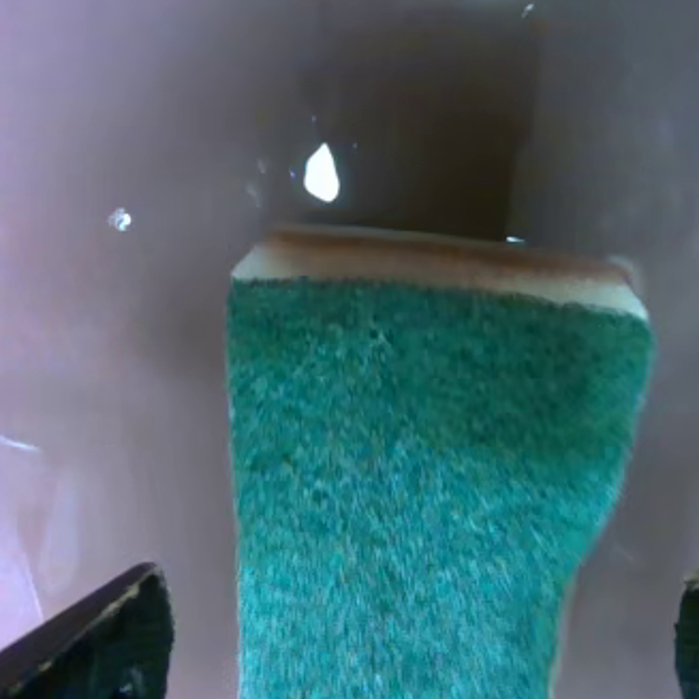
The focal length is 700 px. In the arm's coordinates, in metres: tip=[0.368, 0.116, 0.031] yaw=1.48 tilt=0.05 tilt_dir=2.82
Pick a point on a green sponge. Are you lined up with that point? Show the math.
Green sponge: pixel (439, 402)
Where the gripper would land: (419, 553)
Gap right in the picture ≈ 0.002 m
Gap up in the picture ≈ 0.025 m
Picture right, in the arm's axes = (cos(yaw), sin(yaw)) = (cos(1.48), sin(1.48)) = (0.091, 0.996)
Picture up, in the arm's axes = (-sin(yaw), cos(yaw)) = (-0.996, 0.091)
Move = gap right · picture right + gap up · picture up = 0.002 · (0.091, 0.996) + 0.025 · (-0.996, 0.091) = (-0.025, 0.004) m
New position = tip + move = (0.368, 0.116) + (-0.025, 0.004) = (0.343, 0.120) m
Distance to move = √((-0.025)² + 0.004²) = 0.025 m
Lined up (within 0.02 m)? 0.025 ≥ 0.02, so no
